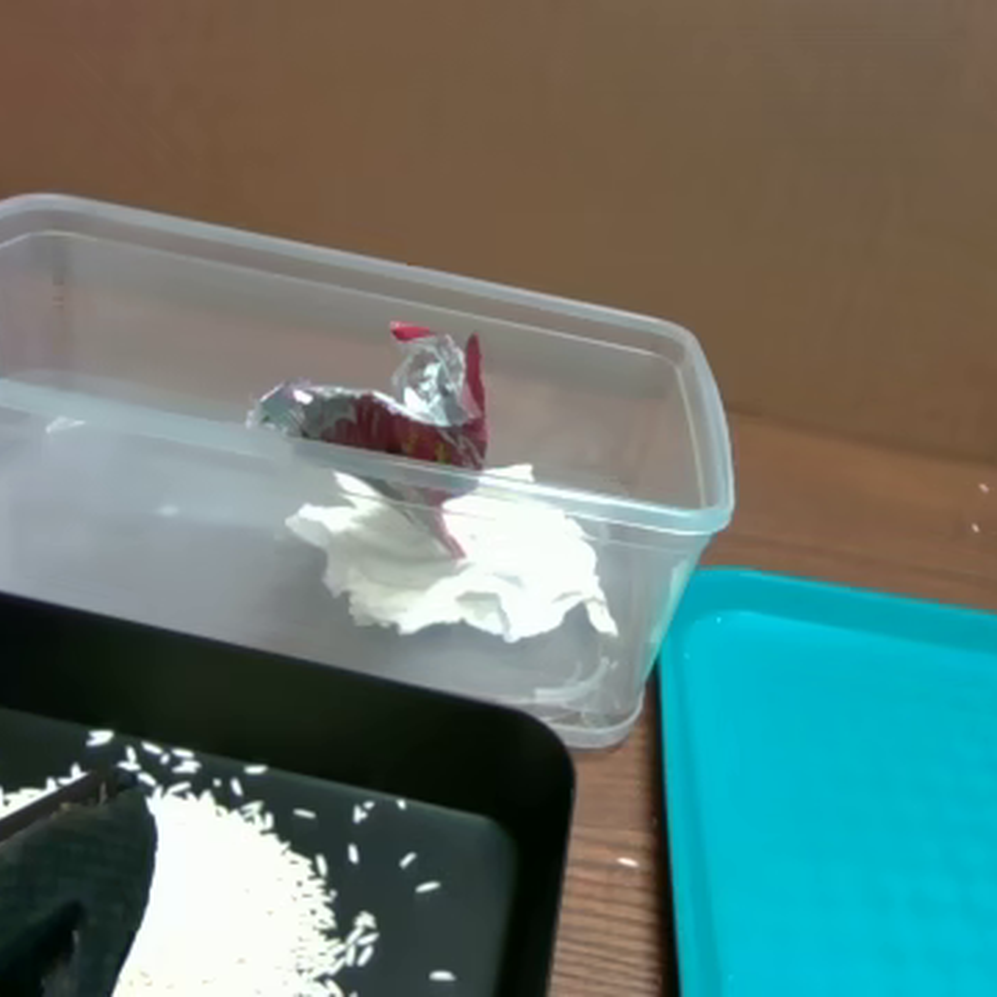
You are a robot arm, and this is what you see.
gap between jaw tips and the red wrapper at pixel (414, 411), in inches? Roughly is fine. 7 in.
